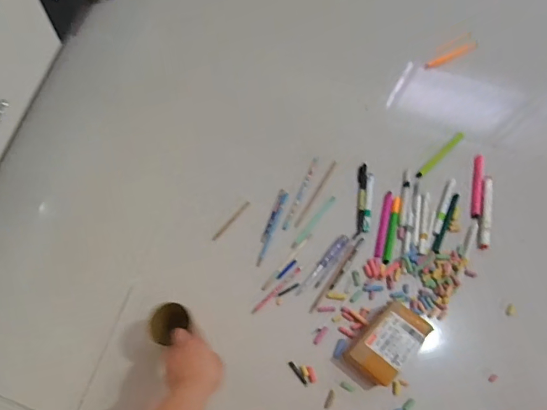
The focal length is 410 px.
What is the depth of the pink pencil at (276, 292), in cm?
80.4
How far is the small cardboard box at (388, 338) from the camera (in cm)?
74.0
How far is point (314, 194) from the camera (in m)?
0.852
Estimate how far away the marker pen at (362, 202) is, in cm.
84.8
